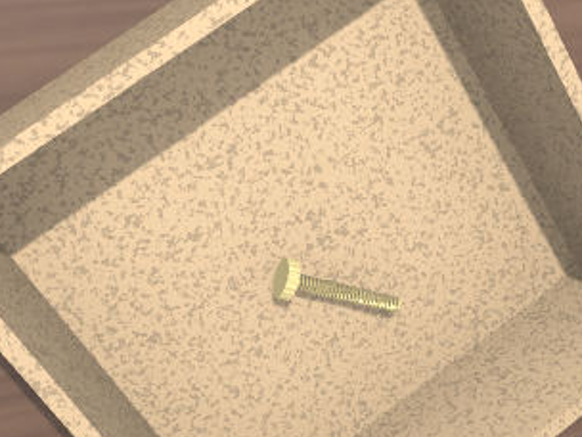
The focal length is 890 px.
Q1. Say the depth of the bin at (x=339, y=169). No need to be exact.
A1. Seen from the camera, the bin at (x=339, y=169) lies at a depth of 260 millimeters.

Q2. What's the range from the camera to the bolt at (x=341, y=292)? No need to be exact.
A2. The depth of the bolt at (x=341, y=292) is 262 millimeters.

Q3. camera to pixel (x=569, y=416) distance pls
No need to be exact.
A3. From the look of it, pixel (x=569, y=416) is 242 millimeters from the camera.

Q4. How much distance separates the camera from pixel (x=290, y=192)? No need to be exact.
A4. The camera sees pixel (x=290, y=192) at a depth of 258 millimeters.

